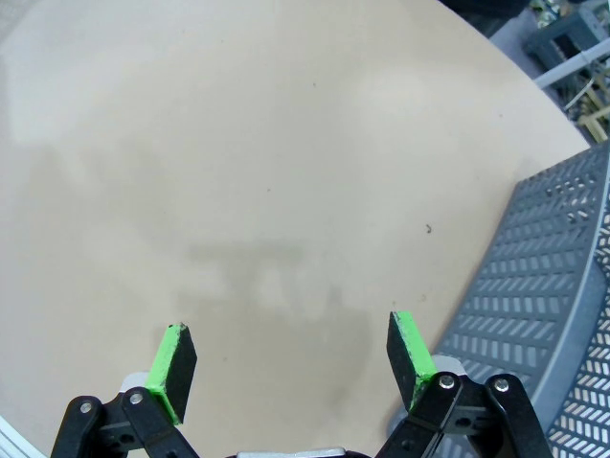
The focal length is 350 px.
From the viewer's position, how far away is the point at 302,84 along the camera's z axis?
0.267m

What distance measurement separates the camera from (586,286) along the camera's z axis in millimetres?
301

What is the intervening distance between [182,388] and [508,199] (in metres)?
0.313

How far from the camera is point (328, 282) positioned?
250 mm

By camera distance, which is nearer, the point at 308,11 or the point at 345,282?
the point at 345,282

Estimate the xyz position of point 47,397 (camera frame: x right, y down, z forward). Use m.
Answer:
(-0.202, 0.131, 0.196)

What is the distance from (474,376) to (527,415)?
0.458 feet

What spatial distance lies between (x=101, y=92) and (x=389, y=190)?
0.249 m

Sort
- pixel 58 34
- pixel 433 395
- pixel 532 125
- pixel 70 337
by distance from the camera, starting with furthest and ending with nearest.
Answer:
pixel 532 125, pixel 58 34, pixel 70 337, pixel 433 395

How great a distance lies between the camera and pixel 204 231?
0.238 meters

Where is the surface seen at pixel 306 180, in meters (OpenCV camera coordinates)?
(0.001, -0.036, 0.257)

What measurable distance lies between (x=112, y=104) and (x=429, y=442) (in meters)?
0.290

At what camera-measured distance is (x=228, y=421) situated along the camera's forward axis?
22.3 cm

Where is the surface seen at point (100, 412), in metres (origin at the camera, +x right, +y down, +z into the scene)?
(-0.059, 0.052, 0.078)

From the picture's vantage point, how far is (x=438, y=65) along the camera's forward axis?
29.9 cm

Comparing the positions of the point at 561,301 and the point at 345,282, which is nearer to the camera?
the point at 561,301

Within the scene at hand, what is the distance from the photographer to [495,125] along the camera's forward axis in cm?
30.2

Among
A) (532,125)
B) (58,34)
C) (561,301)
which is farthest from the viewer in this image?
(532,125)

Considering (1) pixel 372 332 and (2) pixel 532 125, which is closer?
(1) pixel 372 332

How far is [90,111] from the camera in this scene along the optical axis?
0.762 ft

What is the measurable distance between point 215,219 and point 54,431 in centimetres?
22.4

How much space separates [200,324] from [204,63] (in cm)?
20.3

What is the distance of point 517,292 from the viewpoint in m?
0.205
